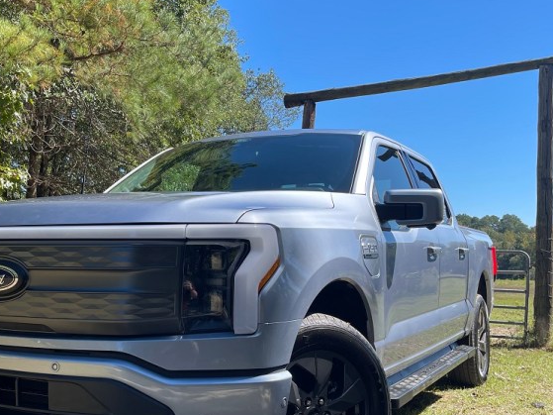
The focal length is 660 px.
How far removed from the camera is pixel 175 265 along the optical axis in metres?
2.43

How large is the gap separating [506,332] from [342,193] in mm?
9002

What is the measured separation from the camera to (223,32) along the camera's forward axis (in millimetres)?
18445

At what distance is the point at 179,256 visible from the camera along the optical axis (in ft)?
8.02

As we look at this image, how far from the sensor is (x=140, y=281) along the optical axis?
2.42 m

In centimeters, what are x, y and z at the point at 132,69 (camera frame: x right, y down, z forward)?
(-286, -271, 1310)

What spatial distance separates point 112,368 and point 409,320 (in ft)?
7.22

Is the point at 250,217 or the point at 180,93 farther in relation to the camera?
the point at 180,93

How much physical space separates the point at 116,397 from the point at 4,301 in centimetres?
66

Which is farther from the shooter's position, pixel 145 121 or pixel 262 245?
pixel 145 121

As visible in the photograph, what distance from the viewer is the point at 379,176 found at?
418 centimetres

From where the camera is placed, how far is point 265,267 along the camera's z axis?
98.8 inches

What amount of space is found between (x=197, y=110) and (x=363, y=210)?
12739 millimetres

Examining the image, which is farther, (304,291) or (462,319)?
(462,319)

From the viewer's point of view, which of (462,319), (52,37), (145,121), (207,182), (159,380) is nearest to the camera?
(159,380)

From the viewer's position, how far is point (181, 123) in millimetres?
15745

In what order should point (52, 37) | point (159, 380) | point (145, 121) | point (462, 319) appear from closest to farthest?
point (159, 380), point (462, 319), point (52, 37), point (145, 121)

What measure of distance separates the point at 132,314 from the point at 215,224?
46 cm

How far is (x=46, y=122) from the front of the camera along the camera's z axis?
15.3 meters

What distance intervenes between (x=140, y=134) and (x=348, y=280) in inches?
471

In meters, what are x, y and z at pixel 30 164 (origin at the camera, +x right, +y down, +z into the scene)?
(-5.96, -1.03, 15.71)

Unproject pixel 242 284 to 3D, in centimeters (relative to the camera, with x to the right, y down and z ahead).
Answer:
(-13, 29, 245)

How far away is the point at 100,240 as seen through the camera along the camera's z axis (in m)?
2.48
